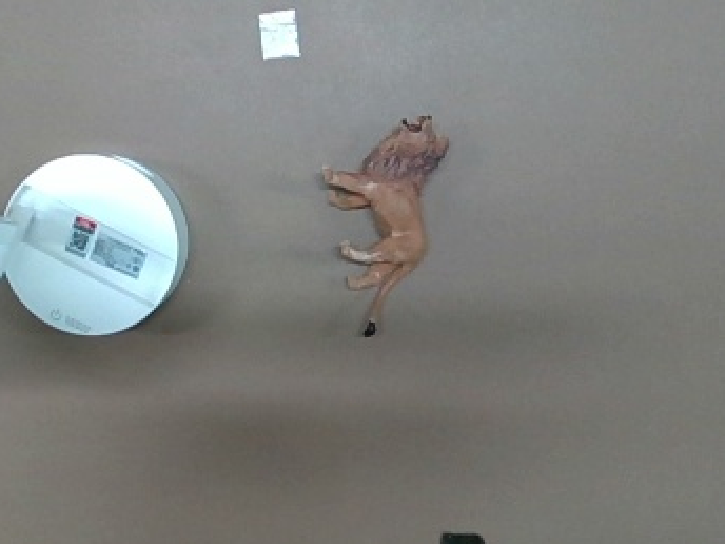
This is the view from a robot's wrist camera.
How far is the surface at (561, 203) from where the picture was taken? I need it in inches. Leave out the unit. 21.5
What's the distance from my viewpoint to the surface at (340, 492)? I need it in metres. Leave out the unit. 0.570
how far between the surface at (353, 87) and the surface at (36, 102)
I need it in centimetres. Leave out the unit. 21.2
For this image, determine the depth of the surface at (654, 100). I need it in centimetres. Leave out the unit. 54.0
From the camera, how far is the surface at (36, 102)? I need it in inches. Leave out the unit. 20.6
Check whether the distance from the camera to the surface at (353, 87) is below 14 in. nope
